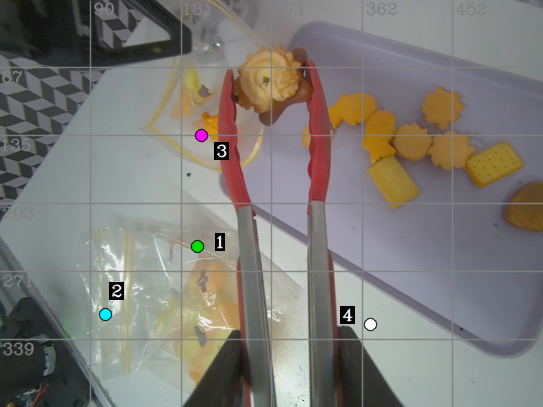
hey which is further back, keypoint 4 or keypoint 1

keypoint 1

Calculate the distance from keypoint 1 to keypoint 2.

0.167 m

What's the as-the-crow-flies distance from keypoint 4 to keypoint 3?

0.321 m

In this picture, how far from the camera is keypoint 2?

0.321 m

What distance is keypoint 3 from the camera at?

0.347 m

